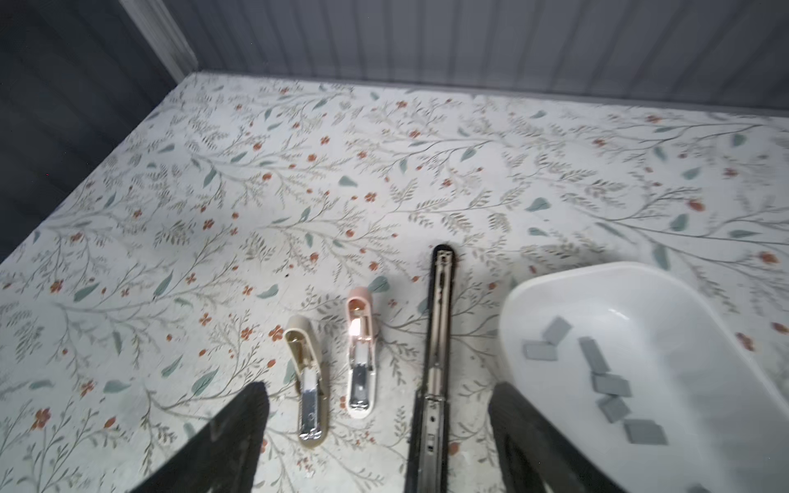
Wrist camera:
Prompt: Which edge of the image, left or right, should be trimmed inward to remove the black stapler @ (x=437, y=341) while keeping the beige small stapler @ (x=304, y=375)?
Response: right

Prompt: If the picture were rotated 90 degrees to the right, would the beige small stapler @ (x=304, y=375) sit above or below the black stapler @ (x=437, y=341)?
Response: above

